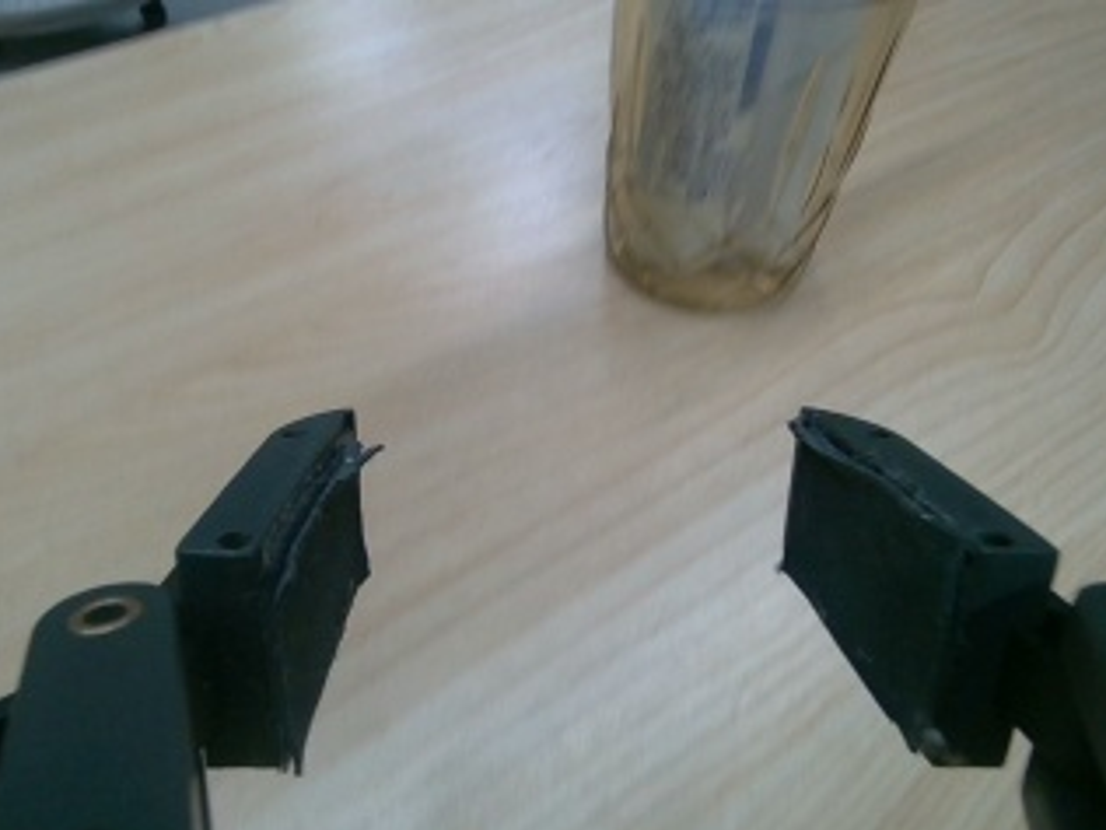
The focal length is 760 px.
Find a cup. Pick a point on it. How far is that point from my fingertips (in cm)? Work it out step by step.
Where the fingertips would meet: at (562, 471), depth: about 11.4 cm
Cup: at (743, 152), depth: about 21.3 cm
Forward = object depth - fingertip depth = 21.3 - 11.4 = 9.9 cm
Right of the fingertips: about 6.0 cm
Down from the fingertips: about -8.3 cm
Distance = sqrt(forward^2 + right^2 + down^2) = sqrt(9.9^2 + 6.0^2 + (-8.3)^2) = 14.2 cm
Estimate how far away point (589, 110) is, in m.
0.328
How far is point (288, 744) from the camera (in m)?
0.074
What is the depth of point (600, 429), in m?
0.223
